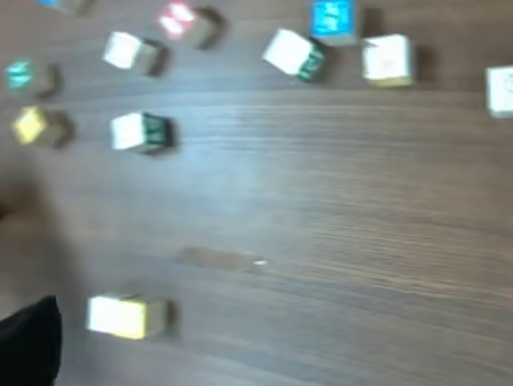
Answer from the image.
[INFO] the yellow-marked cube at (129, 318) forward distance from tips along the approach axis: 27 centimeters
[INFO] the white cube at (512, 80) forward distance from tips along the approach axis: 26 centimeters
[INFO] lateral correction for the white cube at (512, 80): right
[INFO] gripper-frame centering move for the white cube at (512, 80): right by 14 centimeters, then down by 4 centimeters
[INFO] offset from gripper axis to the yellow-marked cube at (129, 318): left by 15 centimeters, then down by 25 centimeters
